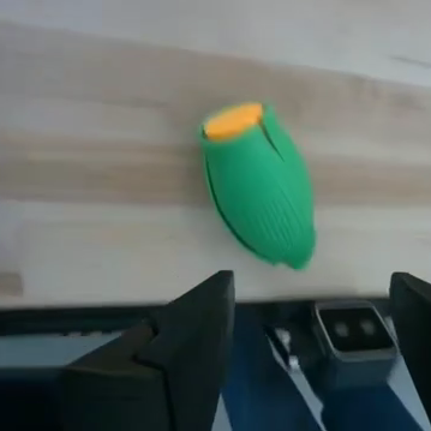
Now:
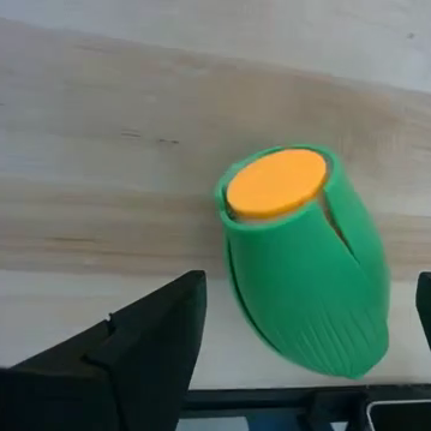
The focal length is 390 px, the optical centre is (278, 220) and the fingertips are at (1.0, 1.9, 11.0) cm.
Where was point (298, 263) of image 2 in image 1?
[249, 166]
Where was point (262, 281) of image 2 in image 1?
[228, 180]
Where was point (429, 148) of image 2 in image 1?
[334, 107]
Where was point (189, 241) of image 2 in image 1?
[178, 178]
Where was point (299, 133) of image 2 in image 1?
[248, 98]
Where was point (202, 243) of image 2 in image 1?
[187, 179]
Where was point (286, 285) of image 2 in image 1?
[243, 181]
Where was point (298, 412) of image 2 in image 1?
[263, 321]
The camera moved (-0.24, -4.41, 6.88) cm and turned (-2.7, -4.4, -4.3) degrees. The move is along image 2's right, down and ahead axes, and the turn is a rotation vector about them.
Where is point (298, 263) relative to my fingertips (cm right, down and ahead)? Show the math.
Same point in image 1: (249, 166)
Lens distortion: small
Without the rotation = (249, 166) rotated by (2.7, 4.4, 4.3) degrees = (284, 146)
Disparity in y = 146 − 263 = -117 px
Pixels from centre = 146 − 220 = -74 px
Depth = (focal length × move down − pixels from centre × move ahead) / disparity = (390 × (-4.41) − (-74) × 6.88) / (-117) = (-1719.9 − (-509.12)) / (-117) = -1210.78 / (-117) = 10.3 cm
Right of the camera = (x − centre x) × depth / focal length = (298 − 278) × 10.3 / 390 = 0.5 cm
Down from the camera = (y − centre y) × depth / focal length = (263 − 220) × 10.3 / 390 = 1.1 cm
From the fingertips = (right, down, depth) − fingertips = (0.5, 1.1, 10.3) − (1.0, 1.9, 11.0) = (-0.5, -0.8, -0.7) cm
Between the fingers? yes
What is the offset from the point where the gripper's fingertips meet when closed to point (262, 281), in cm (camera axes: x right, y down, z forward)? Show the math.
Same point in image 1: (228, 180)
Lens distortion: small
Without the rotation = (228, 180) rotated by (2.7, 4.4, 4.3) degrees = (262, 159)
Disparity in y = 159 − 281 = -122 px
Pixels from centre = 159 − 220 = -61 px
Depth = (focal length × move down − pixels from centre × move ahead) / disparity = (390 × (-4.41) − (-61) × 6.88) / (-122) = (-1719.9 − (-419.68)) / (-122) = -1300.22 / (-122) = 10.7 cm
Right of the camera = (x − centre x) × depth / focal length = (262 − 278) × 10.7 / 390 = -0.4 cm
Down from the camera = (y − centre y) × depth / focal length = (281 − 220) × 10.7 / 390 = 1.7 cm
From the fingertips = (right, down, depth) − fingertips = (-0.4, 1.7, 10.7) − (1.0, 1.9, 11.0) = (-1.4, -0.2, -0.3) cm
Between the fingers? yes
